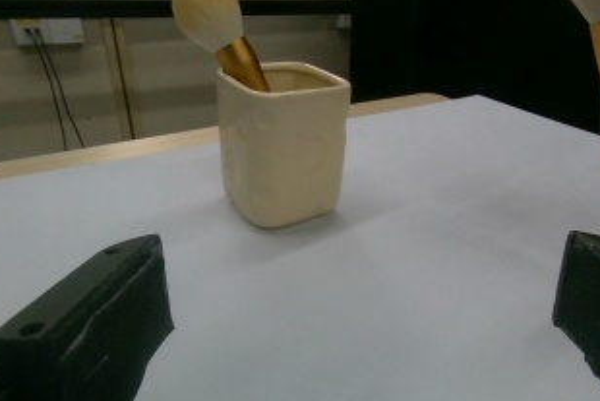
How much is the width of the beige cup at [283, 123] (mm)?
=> Roughly 93 millimeters.
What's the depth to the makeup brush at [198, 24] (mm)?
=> Roughly 279 millimeters from the viewpoint.
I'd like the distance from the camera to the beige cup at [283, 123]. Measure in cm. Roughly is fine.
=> Depth: 28 centimeters.
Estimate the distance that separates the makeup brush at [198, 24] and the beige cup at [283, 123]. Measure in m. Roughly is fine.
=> approx 0.09 meters
